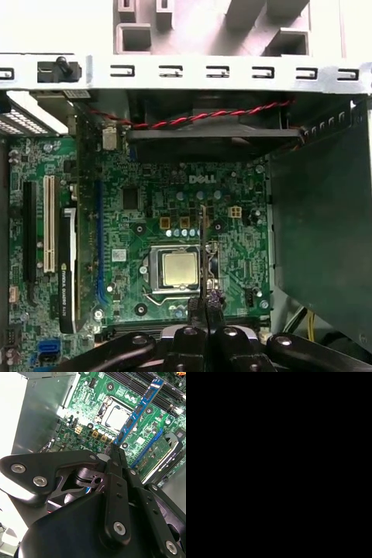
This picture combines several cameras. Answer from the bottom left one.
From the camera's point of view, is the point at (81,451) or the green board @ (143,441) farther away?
The green board @ (143,441)
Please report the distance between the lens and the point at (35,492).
2.7 inches
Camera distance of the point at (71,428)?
11.4 inches
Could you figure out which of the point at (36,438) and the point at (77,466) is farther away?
The point at (36,438)
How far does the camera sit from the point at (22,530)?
2.7 inches
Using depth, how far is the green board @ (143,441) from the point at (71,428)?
5.4 inches
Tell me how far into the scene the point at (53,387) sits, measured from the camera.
7.3 inches
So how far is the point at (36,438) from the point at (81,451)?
5.4 inches
